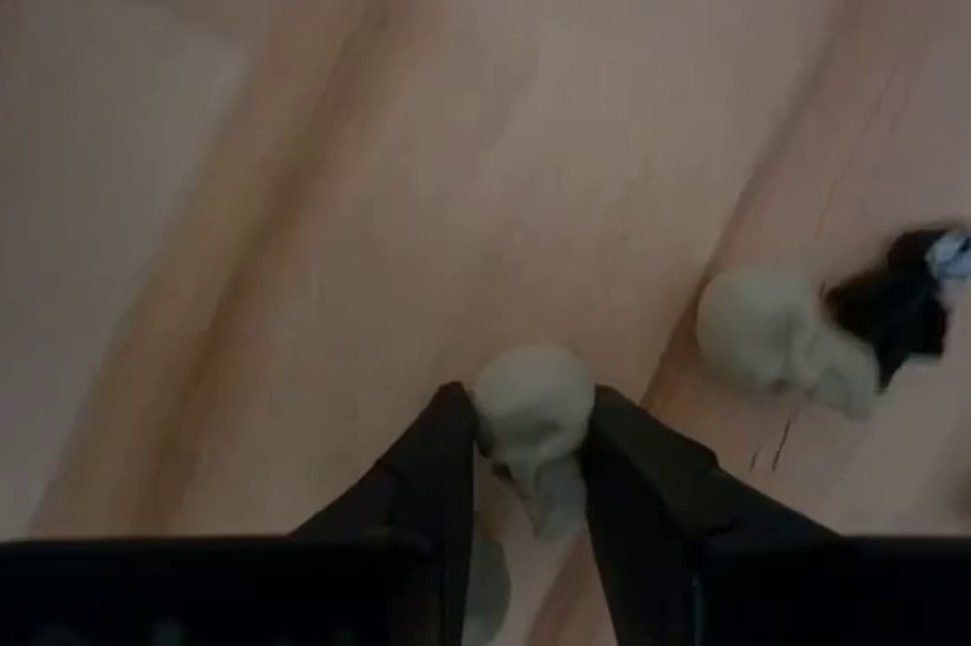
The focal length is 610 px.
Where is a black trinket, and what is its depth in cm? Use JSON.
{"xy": [904, 299], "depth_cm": 11.3}
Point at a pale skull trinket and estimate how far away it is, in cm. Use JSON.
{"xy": [532, 412], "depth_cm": 10.2}
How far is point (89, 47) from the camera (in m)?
0.10
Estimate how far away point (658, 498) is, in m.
0.07
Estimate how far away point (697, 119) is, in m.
0.12
